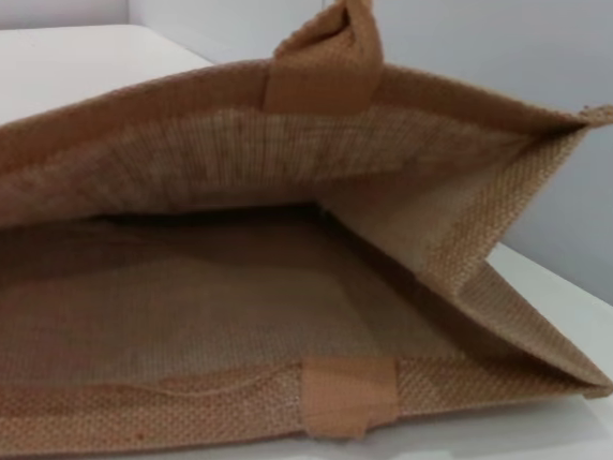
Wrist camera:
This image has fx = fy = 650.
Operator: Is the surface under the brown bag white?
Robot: Yes, the bag is resting on a white surface.
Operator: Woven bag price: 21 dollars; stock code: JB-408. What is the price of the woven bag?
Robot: The woven bag costs 21 dollars.
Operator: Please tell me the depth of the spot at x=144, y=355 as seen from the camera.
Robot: 12.6 inches
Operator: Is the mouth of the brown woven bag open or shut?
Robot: Wide open
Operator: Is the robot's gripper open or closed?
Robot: The gripper can't be seen in this photo, so I can't tell whether it is open or closed.
